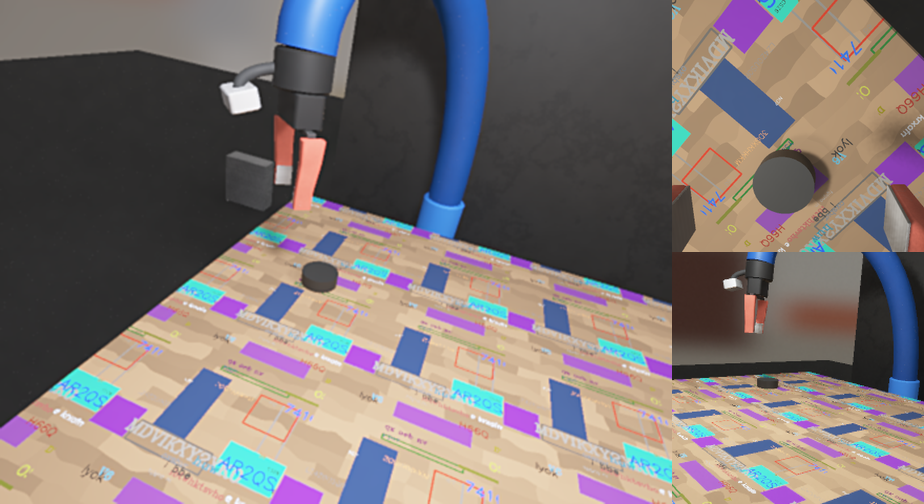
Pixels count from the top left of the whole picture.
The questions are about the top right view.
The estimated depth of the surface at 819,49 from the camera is 236 mm.
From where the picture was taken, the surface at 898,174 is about 257 mm away.
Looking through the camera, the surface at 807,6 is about 229 mm away.
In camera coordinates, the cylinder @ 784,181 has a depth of 250 mm.
